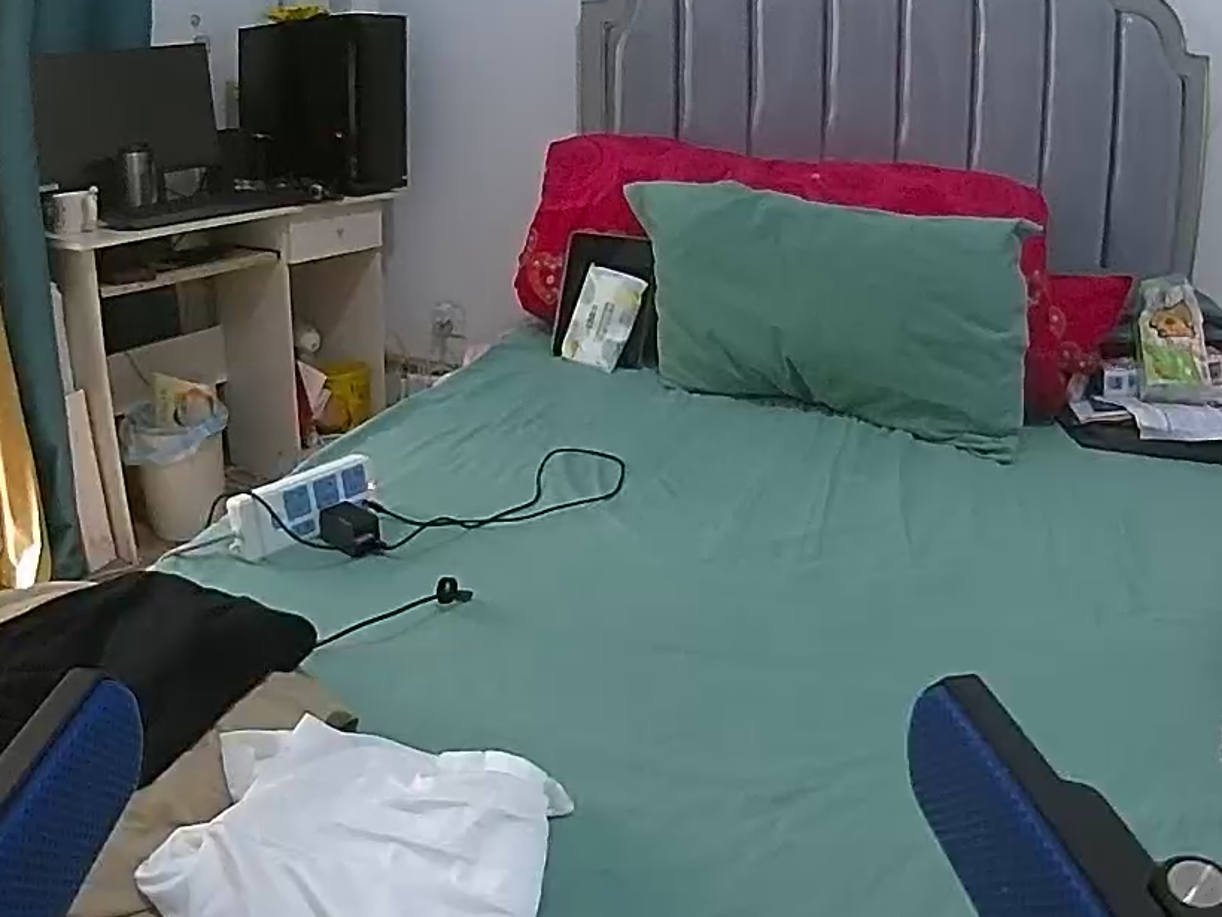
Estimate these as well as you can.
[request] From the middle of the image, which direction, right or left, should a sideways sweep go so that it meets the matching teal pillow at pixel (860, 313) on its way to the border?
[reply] right
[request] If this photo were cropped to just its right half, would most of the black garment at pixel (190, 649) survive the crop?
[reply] no
